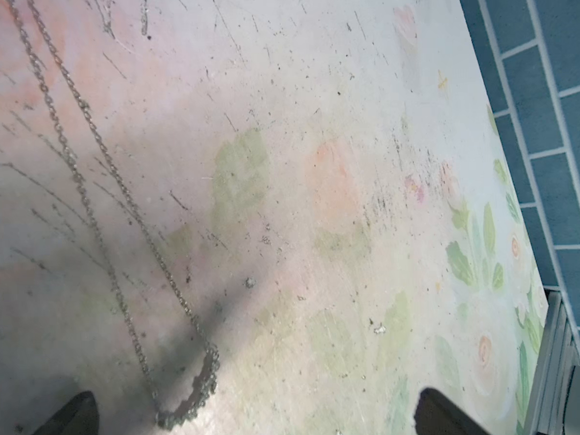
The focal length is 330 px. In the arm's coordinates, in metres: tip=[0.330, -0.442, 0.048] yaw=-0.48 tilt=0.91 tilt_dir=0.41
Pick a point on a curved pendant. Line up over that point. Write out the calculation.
Curved pendant: pixel (210, 378)
Where the gripper would land: (202, 371)
Offset right in the picture ≈ 0.004 m
Offset up in the picture ≈ -0.004 m
Picture right, in the arm's axes = (cos(yaw), sin(yaw)) = (cos(-0.48), sin(-0.48)) = (0.887, -0.462)
Picture up, in the arm's axes = (-sin(yaw), cos(yaw)) = (0.462, 0.887)
Move = offset right × picture right + offset up × picture up = 0.004 × (0.887, -0.462) + (-0.004) × (0.462, 0.887) = (0.002, -0.005) m
Goal = tip + move = (0.330, -0.442) + (0.002, -0.005) = (0.332, -0.447) m
Length of the move = √(0.002² + (-0.005)²) = 0.005 m
Lined up to begin with (within 0.02 m)? 0.005 < 0.02, so yes
